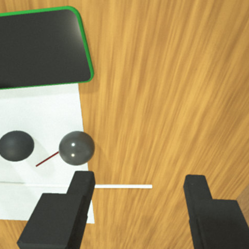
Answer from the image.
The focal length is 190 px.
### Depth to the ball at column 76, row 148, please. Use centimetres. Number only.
21.9

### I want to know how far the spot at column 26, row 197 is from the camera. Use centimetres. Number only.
34.8

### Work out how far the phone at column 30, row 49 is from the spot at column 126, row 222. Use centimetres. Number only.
34.8

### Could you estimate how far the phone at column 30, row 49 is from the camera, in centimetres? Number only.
18.6

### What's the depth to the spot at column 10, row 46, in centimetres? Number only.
18.5

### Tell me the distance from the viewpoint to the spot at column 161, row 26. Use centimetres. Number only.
17.3

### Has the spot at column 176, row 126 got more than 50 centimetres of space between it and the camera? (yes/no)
no

